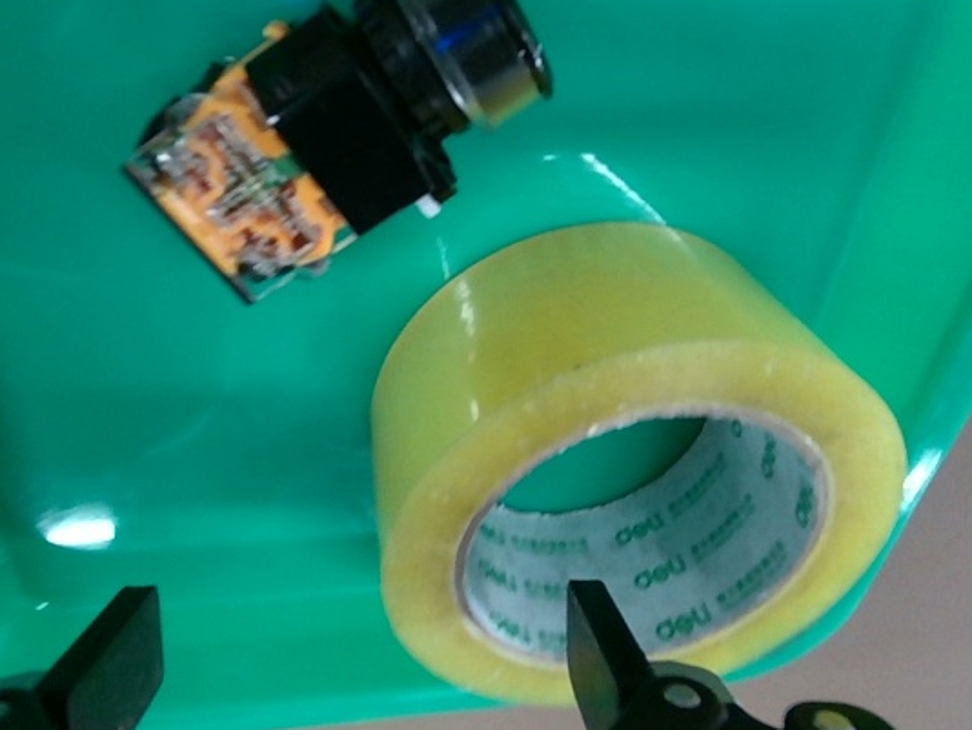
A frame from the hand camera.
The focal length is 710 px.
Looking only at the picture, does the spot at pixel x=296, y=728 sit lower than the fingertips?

Yes.

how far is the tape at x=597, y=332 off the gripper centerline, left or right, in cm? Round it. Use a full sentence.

The horizontal offset in the image from the tool tip to the tape at x=597, y=332 is 4 centimetres right.

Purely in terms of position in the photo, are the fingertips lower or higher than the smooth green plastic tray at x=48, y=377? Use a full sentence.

In the photo, the fingertips appear lower than the smooth green plastic tray at x=48, y=377.

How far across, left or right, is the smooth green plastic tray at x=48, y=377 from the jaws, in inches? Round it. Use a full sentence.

Measured left/right from the fingertips, the smooth green plastic tray at x=48, y=377 sits 3 inches left.

